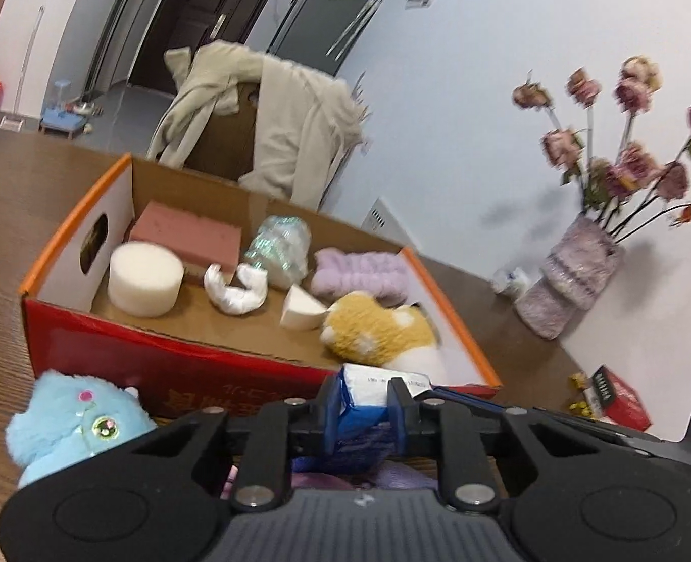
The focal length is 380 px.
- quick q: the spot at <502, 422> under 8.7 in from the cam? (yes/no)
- yes
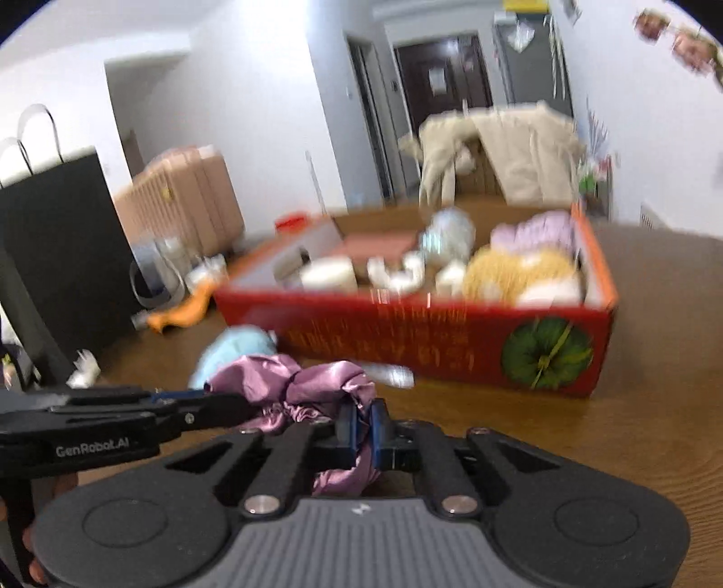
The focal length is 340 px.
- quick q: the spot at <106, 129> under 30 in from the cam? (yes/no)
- no
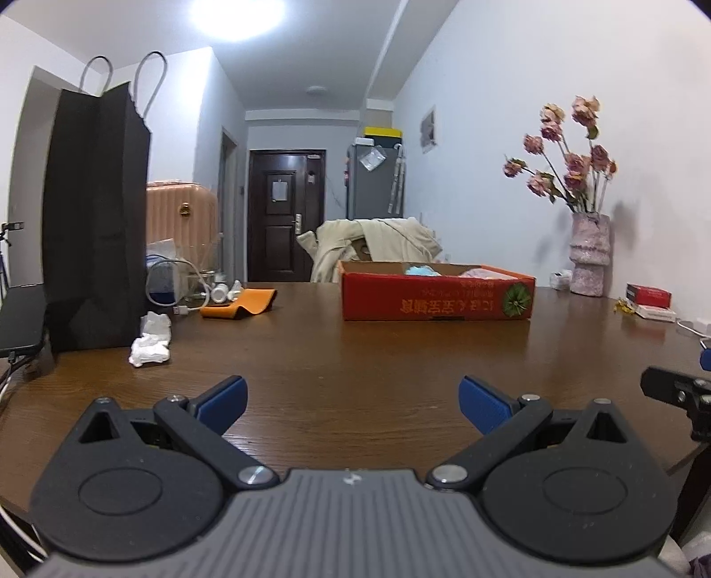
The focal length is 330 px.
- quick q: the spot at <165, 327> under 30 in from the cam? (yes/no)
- yes
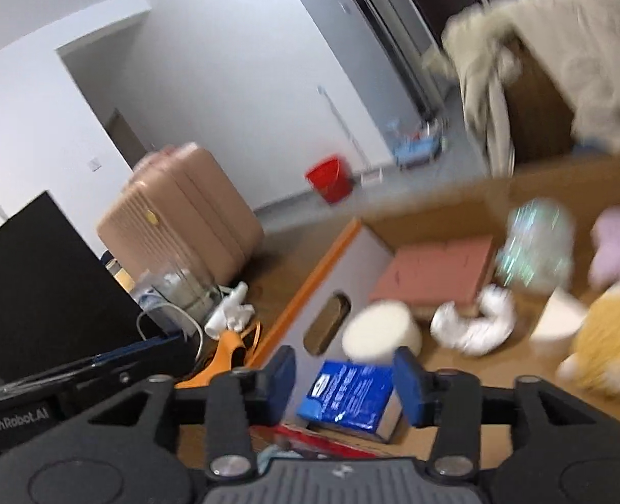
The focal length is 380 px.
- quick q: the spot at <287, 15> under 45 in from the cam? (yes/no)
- no
